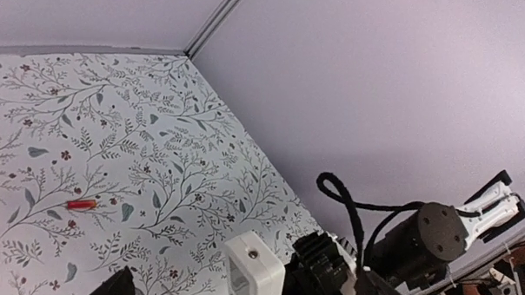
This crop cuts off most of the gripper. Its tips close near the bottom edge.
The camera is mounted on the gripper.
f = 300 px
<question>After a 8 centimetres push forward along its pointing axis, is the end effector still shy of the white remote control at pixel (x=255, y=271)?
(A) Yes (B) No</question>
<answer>(B)</answer>
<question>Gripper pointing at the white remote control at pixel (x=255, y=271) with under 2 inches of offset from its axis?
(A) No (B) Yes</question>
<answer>(B)</answer>
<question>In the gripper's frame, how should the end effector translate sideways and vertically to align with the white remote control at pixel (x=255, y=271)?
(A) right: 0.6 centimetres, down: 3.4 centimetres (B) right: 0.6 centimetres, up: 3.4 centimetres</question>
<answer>(A)</answer>
